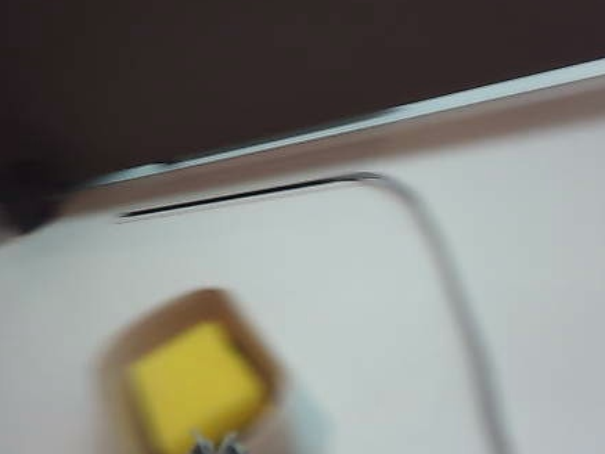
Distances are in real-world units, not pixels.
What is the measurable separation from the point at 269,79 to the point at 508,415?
0.533 metres

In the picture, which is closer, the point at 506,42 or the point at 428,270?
the point at 428,270

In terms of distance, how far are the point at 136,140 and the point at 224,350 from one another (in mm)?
571

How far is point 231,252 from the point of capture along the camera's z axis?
0.612 metres

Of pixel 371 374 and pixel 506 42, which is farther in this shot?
pixel 506 42

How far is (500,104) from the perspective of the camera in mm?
661

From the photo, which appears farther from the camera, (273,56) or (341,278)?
(273,56)

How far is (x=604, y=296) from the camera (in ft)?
1.222

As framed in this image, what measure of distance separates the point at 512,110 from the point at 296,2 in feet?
0.834

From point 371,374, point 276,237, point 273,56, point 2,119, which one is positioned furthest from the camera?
point 2,119

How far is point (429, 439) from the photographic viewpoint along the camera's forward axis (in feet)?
1.097

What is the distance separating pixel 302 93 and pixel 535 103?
0.864ft

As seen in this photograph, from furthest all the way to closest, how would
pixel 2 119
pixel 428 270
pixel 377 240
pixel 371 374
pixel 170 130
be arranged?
1. pixel 2 119
2. pixel 170 130
3. pixel 377 240
4. pixel 428 270
5. pixel 371 374

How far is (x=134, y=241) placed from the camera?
740mm

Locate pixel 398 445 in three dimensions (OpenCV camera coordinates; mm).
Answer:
(50, 115, 339)

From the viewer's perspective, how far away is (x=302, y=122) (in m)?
0.784

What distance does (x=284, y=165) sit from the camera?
2.485 feet

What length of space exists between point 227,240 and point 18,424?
0.251 meters

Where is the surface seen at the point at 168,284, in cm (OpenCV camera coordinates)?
(-13.1, 5.6, 60.7)

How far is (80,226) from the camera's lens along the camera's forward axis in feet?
2.854

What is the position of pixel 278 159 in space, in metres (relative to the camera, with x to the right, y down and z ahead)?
(-0.030, -0.084, 0.786)

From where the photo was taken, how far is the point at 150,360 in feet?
1.438

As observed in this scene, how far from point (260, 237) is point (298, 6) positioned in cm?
26.4
